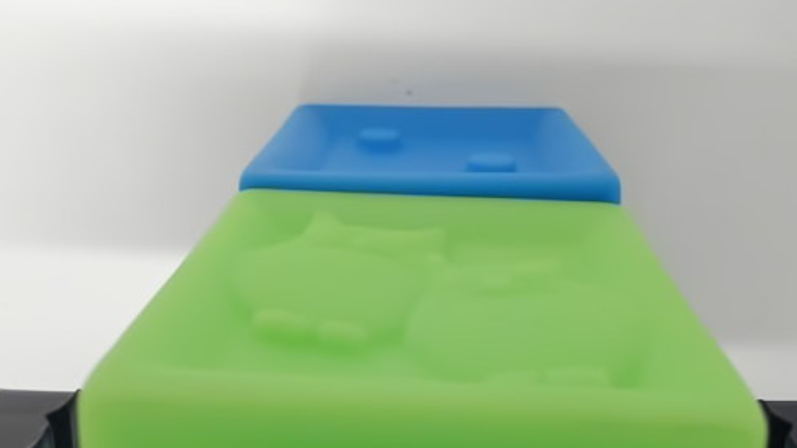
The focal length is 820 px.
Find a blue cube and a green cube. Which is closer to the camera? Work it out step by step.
Blue cube: at (411, 150), depth ≈ 13.7 cm
Green cube: at (375, 392), depth ≈ 6.9 cm
Depths: 6.9 < 13.7
Closer: green cube
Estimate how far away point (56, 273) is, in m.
0.173
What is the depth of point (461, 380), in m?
0.070
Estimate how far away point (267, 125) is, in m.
0.164
